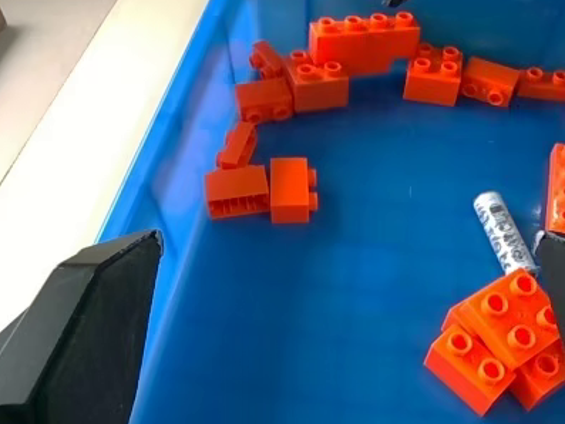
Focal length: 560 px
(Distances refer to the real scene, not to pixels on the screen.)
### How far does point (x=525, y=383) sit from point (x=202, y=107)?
17 centimeters

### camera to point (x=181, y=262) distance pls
24 centimeters

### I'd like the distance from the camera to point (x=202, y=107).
25 centimeters

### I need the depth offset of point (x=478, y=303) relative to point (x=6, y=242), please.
-6 centimeters

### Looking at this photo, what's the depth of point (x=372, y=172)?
27 centimeters

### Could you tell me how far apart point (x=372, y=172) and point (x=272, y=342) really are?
10 centimeters

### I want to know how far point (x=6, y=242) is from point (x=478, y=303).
21 centimeters

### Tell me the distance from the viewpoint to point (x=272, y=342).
22 centimeters

